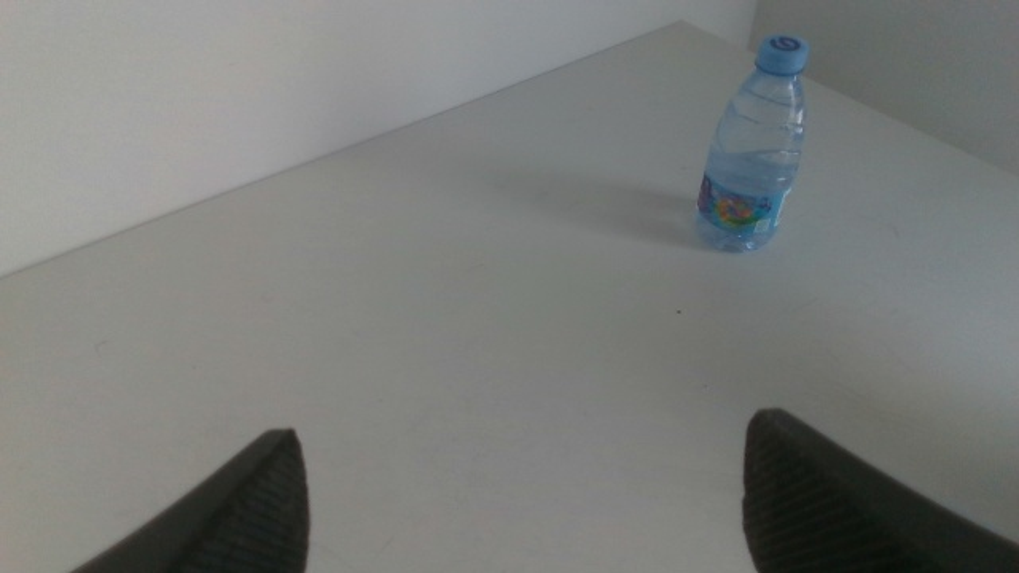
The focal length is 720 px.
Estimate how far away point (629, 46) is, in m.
0.830
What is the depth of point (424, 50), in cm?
67.3
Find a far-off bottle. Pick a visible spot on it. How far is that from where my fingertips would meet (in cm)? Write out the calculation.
Where the fingertips would meet: at (540, 462), depth ~ 11.9 cm
Far-off bottle: at (749, 152), depth ~ 51.3 cm
Forward = object depth - fingertip depth = 51.3 - 11.9 = 39.4 cm
Right of the fingertips ~ 16.0 cm
Down from the fingertips ~ -12.6 cm
Straight-line distance = sqrt(forward**2 + right**2 + down**2) = sqrt(39.4**2 + 16.0**2 + (-12.6)**2) = 44.4 cm
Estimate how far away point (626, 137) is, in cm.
69.7
